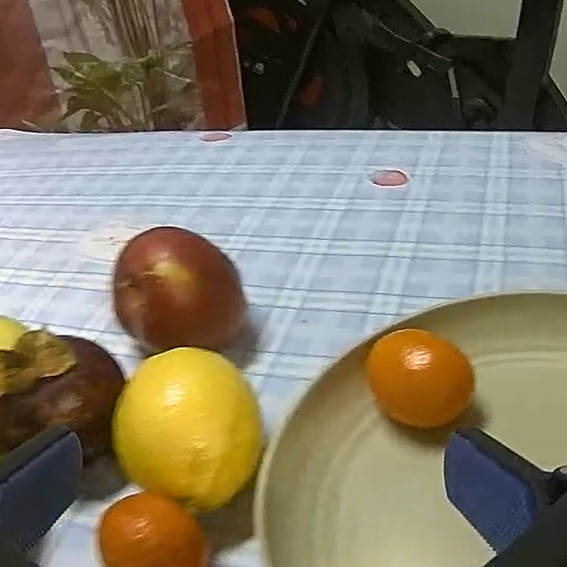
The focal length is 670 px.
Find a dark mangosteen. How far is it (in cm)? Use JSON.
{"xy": [60, 393], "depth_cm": 23.8}
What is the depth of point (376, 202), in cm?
40.3
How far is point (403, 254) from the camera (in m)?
0.352
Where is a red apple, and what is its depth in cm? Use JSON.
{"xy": [178, 288], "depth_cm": 28.4}
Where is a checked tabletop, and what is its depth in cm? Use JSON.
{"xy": [531, 219], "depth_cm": 36.0}
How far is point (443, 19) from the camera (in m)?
1.260
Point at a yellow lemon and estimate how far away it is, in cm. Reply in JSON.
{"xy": [187, 428], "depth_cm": 21.5}
